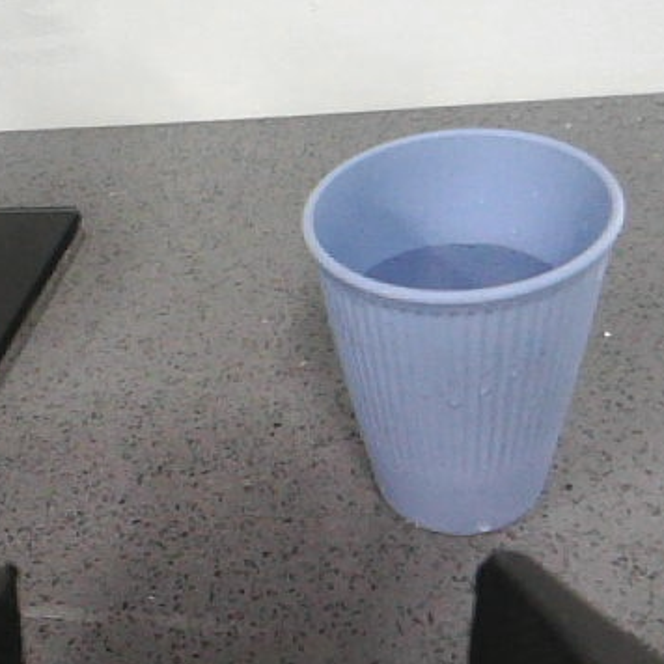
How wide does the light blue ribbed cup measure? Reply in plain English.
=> The light blue ribbed cup: about 72 mm.
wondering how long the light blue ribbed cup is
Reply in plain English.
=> 117 mm end to end.
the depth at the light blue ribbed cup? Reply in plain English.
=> About 287 mm from the camera.
